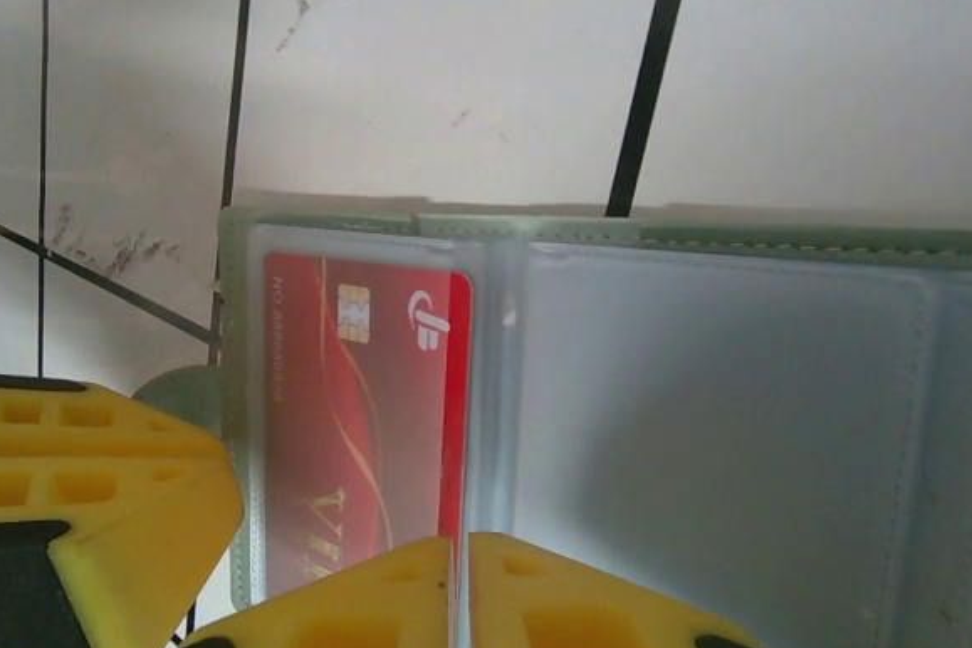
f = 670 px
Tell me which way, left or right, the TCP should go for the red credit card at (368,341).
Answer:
Left.
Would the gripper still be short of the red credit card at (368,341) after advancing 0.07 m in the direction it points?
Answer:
Nope.
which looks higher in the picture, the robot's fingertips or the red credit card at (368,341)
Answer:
The red credit card at (368,341).
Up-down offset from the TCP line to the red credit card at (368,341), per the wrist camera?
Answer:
0.012 m up.
